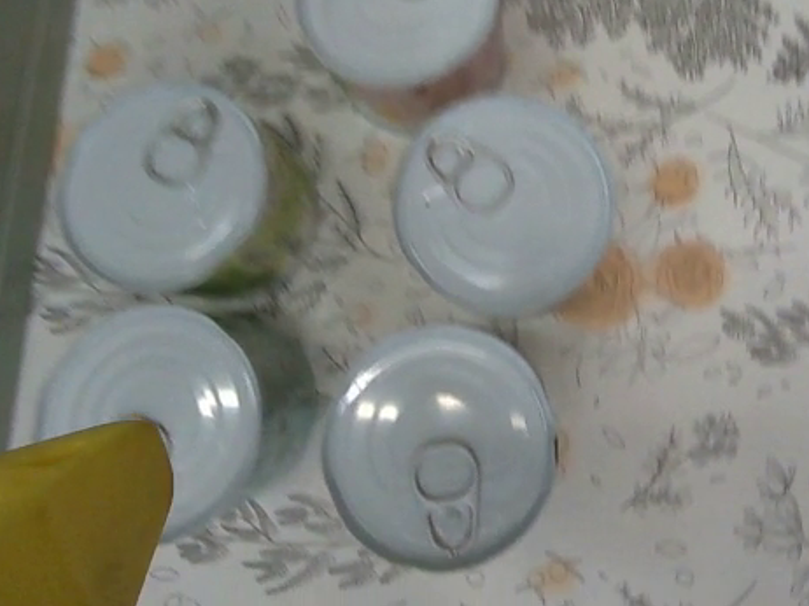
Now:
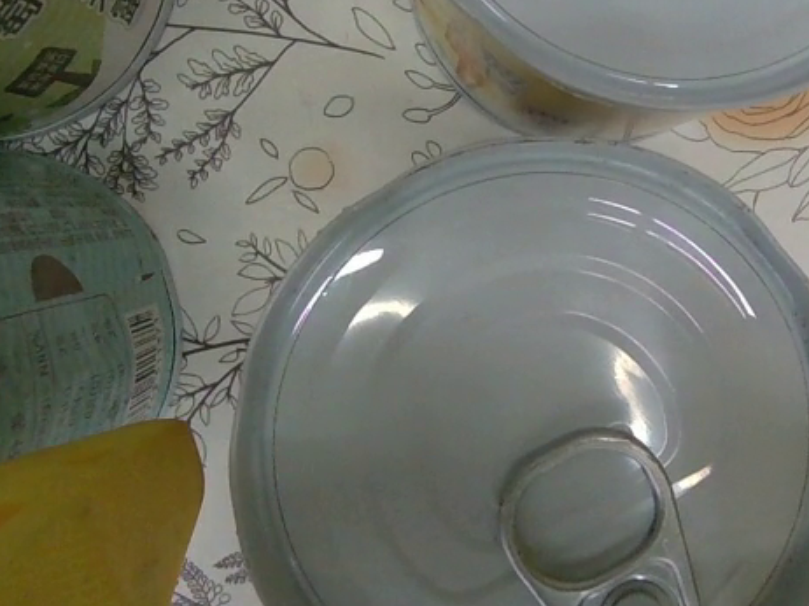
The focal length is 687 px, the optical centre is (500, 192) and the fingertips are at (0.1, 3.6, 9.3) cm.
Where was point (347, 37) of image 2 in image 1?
[384, 252]
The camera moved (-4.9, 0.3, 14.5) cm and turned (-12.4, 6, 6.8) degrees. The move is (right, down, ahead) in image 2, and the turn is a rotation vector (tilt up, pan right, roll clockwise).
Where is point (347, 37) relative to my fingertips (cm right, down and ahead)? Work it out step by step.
Match in image 1: (384, 252)
Lens distortion: small
With the camera's turn undone = (384, 252) rotated by (12.4, -6, -6.8) degrees = (307, 121)
Disparity in y = 121 − 37 = 84 px
Pixels from centre = 121 − 192 = -71 px
Depth = (focal length × move down − pixels from centre × move ahead) / disparity = (687 × 0.3 − (-71) × 14.5) / 84 = (206.1 − (-1029.5)) / 84 = 1235.6 / 84 = 14.7 cm
Right of the camera = (x − centre x) × depth / focal length = (347 − 500) × 14.7 / 687 = -3.3 cm
Down from the camera = (y − centre y) × depth / focal length = (37 − 192) × 14.7 / 687 = -3.3 cm
From the fingertips = (right, down, depth) − fingertips = (-3.3, -3.3, 14.7) − (0.1, 3.6, 9.3) = (-3.4, -6.9, 5.4) cm
Between the fingers? no
